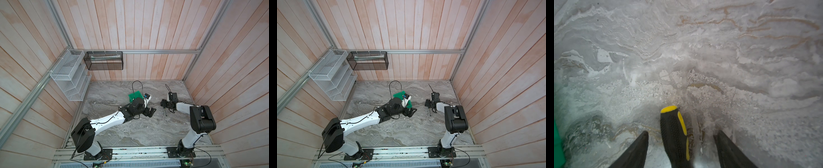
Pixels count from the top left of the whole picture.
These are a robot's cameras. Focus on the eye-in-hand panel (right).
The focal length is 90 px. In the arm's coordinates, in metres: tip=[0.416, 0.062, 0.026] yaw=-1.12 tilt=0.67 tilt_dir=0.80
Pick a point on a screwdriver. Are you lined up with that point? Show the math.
Screwdriver: at (673, 131)
Where the gripper would land, going straight down: (681, 135)
Offset right in the image ≈ -0.006 m
Offset up in the image ≈ 0.006 m
Image right, in the arm's axes = (cos(yaw), sin(yaw)) = (cos(-1.12), sin(-1.12)) = (0.436, -0.900)
Image up, in the arm's axes = (-sin(yaw), cos(yaw)) = (0.900, 0.436)
Move = offset right · image right + offset up · image up = -0.006 · (0.436, -0.900) + 0.006 · (0.900, 0.436) = (0.003, 0.008) m
Target = tip + move = (0.416, 0.062) + (0.003, 0.008) = (0.419, 0.070) m
Length of the move = √(0.003² + 0.008²) = 0.009 m
Lined up (within 0.02 m)? 0.009 < 0.02, so yes
